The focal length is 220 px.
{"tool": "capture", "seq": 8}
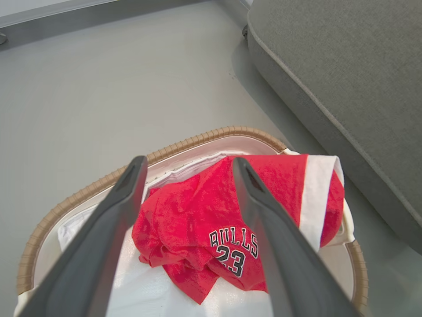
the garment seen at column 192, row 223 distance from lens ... 24.4cm
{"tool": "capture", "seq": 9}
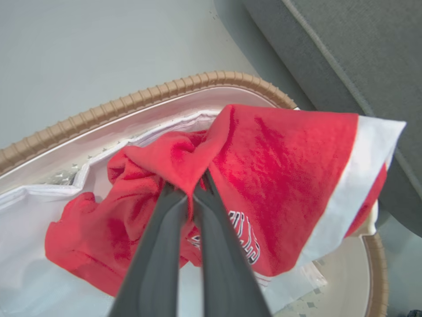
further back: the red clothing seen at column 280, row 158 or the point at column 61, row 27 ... The point at column 61, row 27
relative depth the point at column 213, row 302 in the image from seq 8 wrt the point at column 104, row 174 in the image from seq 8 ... -7.0cm
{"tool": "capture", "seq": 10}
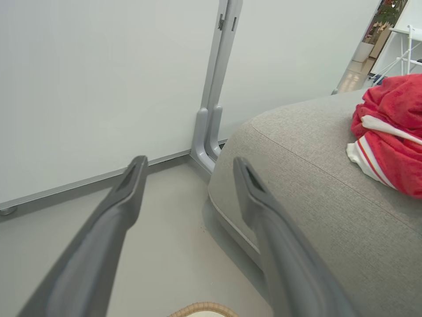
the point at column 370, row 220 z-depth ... 31.7cm
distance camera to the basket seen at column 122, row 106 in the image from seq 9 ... 13.9cm
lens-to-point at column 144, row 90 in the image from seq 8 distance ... 42.7cm
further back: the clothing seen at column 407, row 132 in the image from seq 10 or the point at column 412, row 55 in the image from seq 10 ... The point at column 412, row 55 in the image from seq 10
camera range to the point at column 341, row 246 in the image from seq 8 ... 24.5cm
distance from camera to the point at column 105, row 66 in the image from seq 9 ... 29.5cm
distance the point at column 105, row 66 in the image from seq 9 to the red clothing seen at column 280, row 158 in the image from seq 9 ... 28.6cm
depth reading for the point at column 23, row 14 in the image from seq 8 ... 34.3cm
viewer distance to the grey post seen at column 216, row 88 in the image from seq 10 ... 69.5cm
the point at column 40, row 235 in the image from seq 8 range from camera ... 16.6cm
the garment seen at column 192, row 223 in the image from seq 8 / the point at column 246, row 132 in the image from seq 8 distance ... 12.3cm
